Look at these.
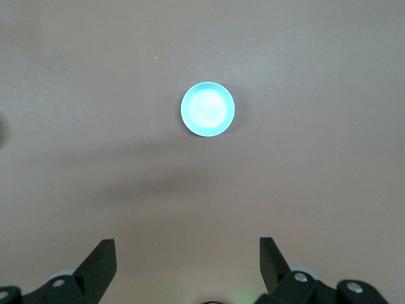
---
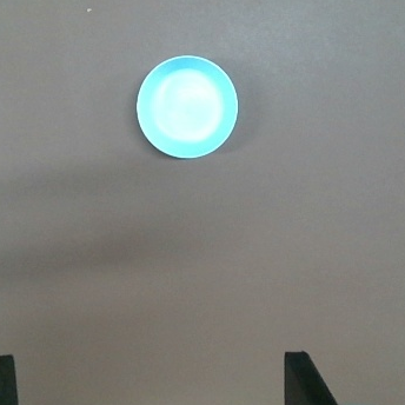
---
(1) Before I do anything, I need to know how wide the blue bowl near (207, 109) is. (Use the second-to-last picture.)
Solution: 12.5 cm
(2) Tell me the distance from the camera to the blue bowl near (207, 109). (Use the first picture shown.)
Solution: 58.3 cm
